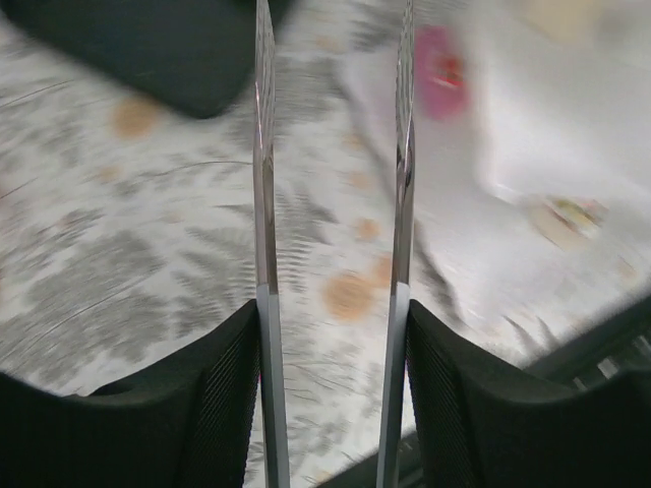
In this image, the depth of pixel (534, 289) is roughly 13.6 inches.
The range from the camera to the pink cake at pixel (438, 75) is 13.3 inches.
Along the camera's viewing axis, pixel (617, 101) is 9.2 inches out.
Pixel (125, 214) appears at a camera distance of 14.4 inches.
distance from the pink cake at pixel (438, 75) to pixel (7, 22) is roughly 14.9 inches
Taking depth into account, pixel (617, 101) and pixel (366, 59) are 8.4 inches apart.
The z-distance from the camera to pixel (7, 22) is 15.6 inches.
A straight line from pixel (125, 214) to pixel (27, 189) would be 3.4 inches long.
